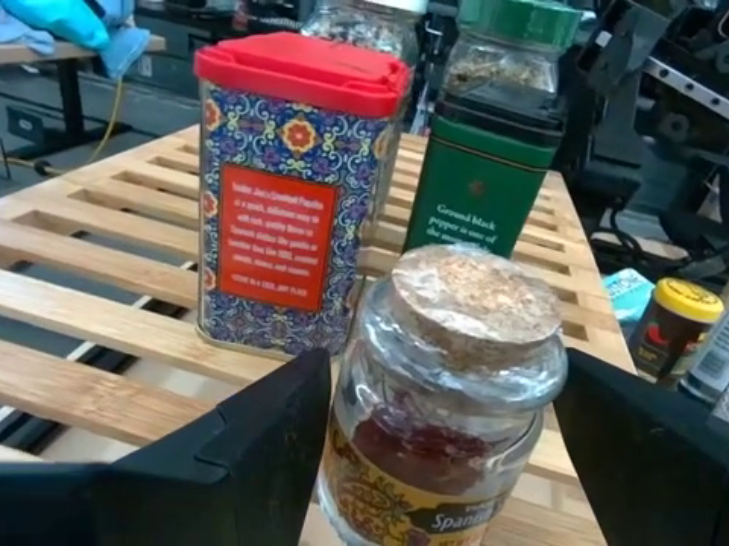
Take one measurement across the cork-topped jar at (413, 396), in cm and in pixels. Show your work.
True size ≈ 3.7 cm
Edge pixels: (338, 372), (538, 436)
Size in the image = √((538 − 338)² + (436 − 372)²) = 210 px
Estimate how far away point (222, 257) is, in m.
0.133
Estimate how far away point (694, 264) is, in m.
0.643
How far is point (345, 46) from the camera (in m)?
0.154
